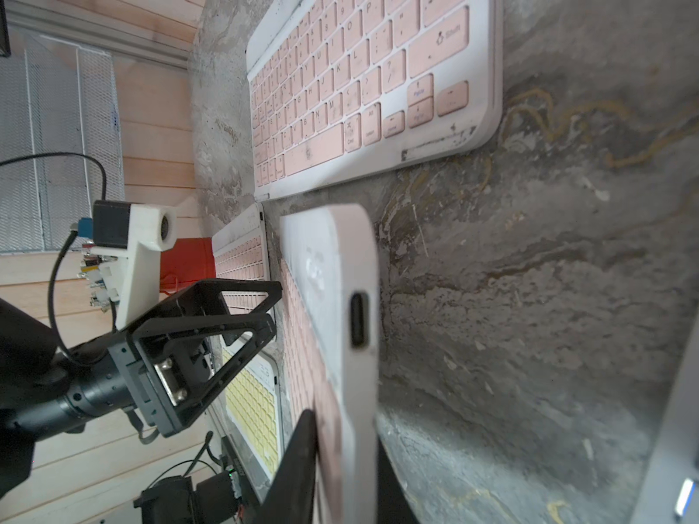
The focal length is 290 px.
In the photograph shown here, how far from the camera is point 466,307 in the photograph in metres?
0.136

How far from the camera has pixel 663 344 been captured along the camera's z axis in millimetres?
89

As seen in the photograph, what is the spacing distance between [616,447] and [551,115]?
105mm

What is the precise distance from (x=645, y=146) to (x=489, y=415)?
4.18 inches

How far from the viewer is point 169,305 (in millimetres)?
217

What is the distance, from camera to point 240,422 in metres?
0.473

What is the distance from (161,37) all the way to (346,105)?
64.1 cm

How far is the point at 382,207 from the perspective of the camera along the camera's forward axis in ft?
0.572

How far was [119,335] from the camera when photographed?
0.558ft

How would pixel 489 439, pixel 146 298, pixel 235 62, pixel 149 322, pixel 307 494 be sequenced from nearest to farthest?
pixel 307 494 → pixel 489 439 → pixel 149 322 → pixel 146 298 → pixel 235 62

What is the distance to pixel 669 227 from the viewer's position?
86mm

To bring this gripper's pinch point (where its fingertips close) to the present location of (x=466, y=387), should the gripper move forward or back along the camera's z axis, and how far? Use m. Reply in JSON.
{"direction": "forward", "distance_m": 0.044}

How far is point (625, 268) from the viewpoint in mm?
93

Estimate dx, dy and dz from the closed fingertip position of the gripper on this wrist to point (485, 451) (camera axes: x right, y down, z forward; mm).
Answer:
(64, 30, 39)

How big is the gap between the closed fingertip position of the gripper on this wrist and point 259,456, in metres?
0.390

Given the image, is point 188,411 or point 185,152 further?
point 185,152

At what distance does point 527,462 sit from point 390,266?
0.330 ft

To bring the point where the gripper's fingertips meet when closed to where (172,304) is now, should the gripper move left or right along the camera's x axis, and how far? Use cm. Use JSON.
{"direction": "left", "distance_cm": 13.2}

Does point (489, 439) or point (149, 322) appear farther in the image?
point (149, 322)

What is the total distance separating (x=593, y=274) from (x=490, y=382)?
0.057 metres

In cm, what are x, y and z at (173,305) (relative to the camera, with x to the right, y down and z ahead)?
(-13.4, 3.1, 21.8)

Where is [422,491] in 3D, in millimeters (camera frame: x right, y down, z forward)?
(41, 121, 169)

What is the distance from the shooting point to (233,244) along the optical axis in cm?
41.5

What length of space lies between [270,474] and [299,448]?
14.86 inches

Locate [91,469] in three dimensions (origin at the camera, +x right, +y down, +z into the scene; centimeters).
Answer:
(-53.9, 40.4, 59.2)

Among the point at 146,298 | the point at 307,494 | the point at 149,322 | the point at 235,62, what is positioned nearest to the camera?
the point at 307,494

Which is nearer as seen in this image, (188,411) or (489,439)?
(489,439)
